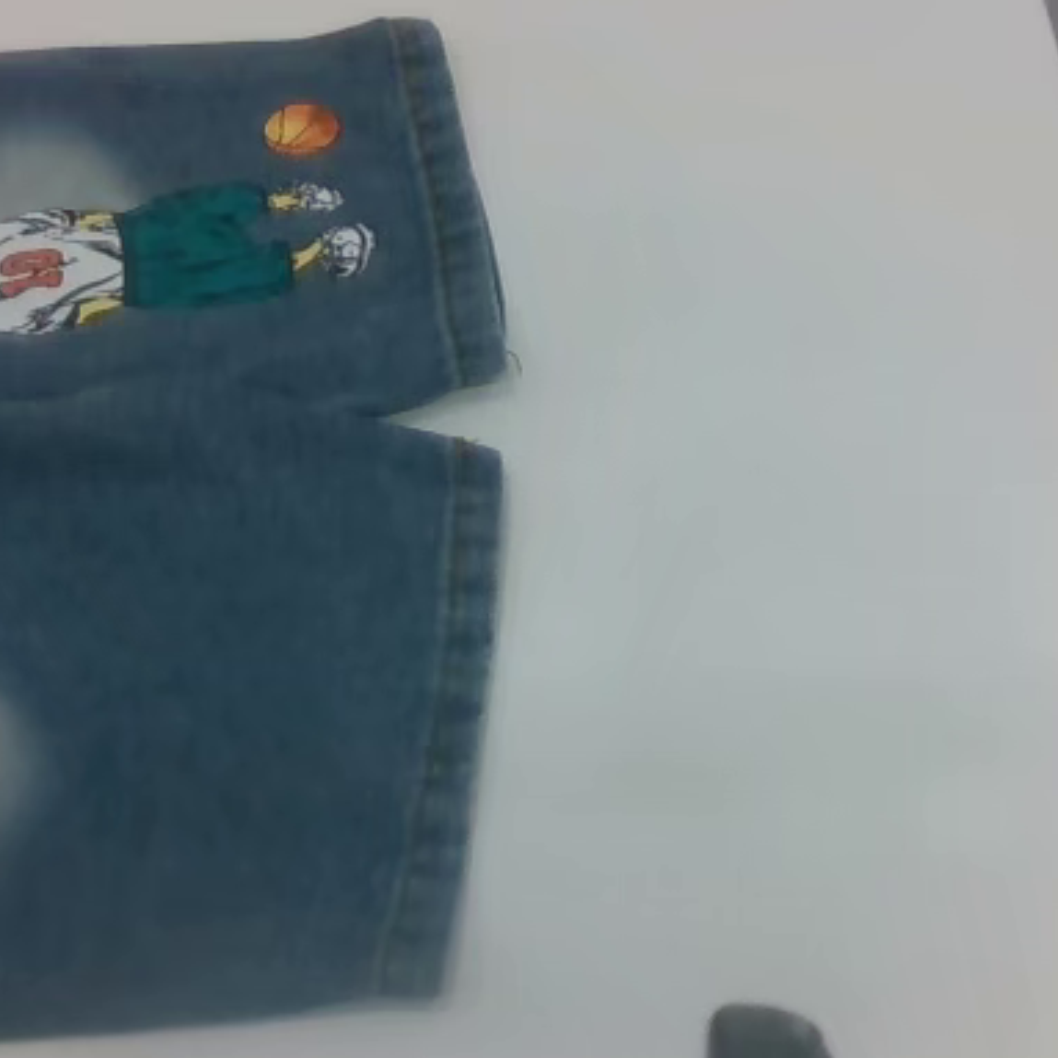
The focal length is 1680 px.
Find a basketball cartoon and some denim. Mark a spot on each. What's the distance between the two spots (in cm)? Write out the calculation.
Basketball cartoon: at (305, 125), depth ≈ 62.1 cm
Denim: at (64, 617), depth ≈ 50.1 cm
Gap across the image ≈ 19.4 cm
Depth gap = 62.1 - 50.1 = 12.0 cm
Straight-line distance = sqrt(gap across the image^2 + depth gap^2) = sqrt(19.4^2 + 12.0^2) = 22.8 cm
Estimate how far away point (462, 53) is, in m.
0.637
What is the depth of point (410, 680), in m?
0.482
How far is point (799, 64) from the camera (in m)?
0.622
